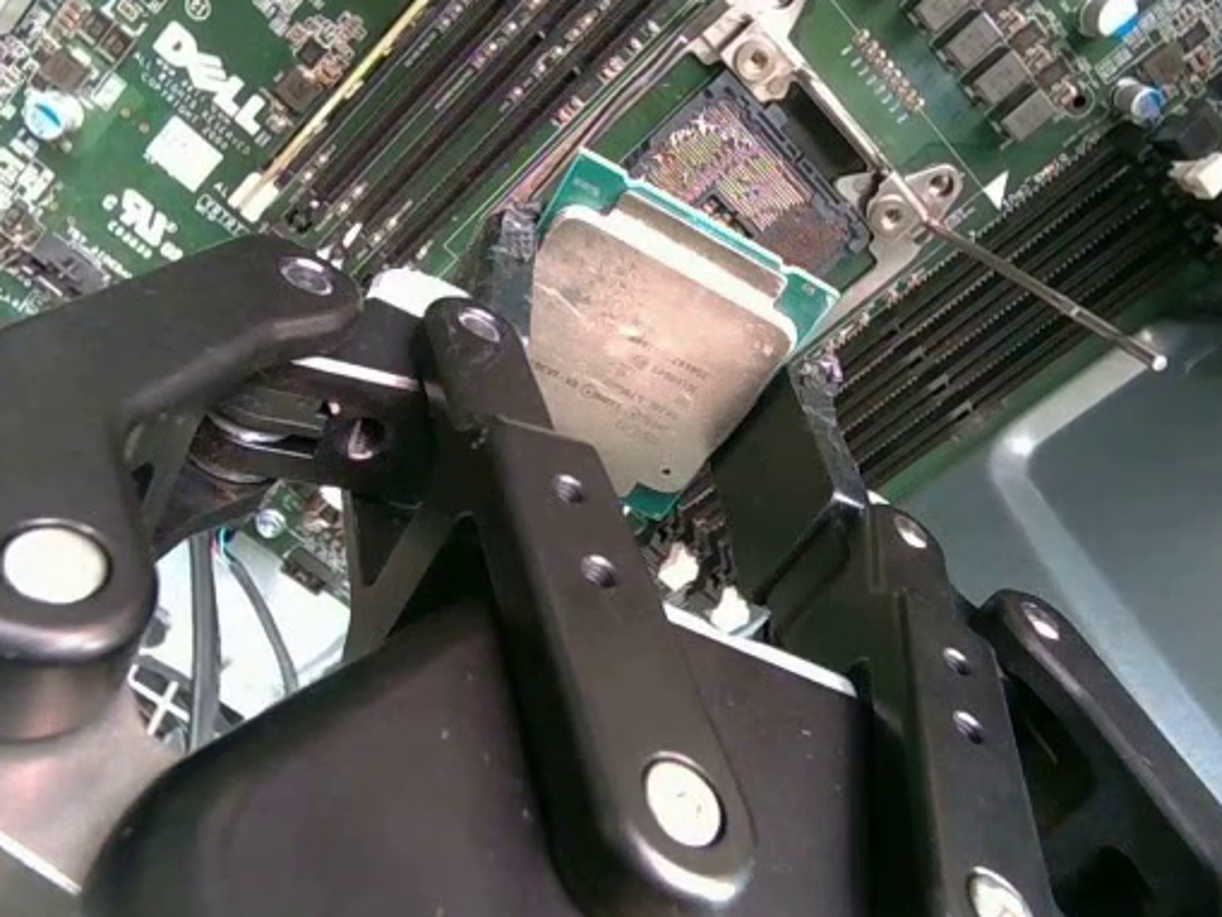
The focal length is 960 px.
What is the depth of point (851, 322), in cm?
22.6
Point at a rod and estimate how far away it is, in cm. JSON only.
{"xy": [1062, 301], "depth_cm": 22.1}
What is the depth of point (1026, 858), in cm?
7.5
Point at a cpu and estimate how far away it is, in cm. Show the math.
Location: (666, 334)
Edge pixels: (532, 277), (749, 404)
Size in pixels = sqrt((749 - 532)^2 + (404 - 277)^2) = 251 px
Actual size ≈ 4.0 cm
Depth = focal length * actual size / size in pixels = 960 * 4.0 / 251 = 15.3 cm
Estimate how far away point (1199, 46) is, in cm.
19.6
